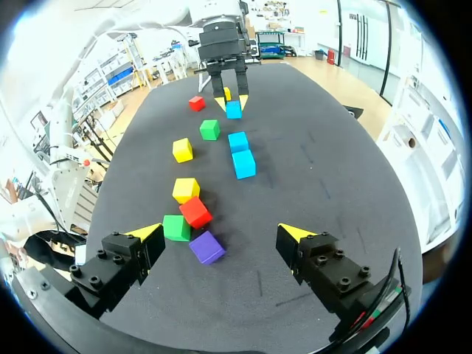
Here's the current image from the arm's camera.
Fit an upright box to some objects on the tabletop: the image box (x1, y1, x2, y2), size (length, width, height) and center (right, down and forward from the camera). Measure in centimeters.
1. red cube: [179, 196, 212, 229], [3.2, 3.0, 3.0], [-5.2, 5.2, 20.5] cm

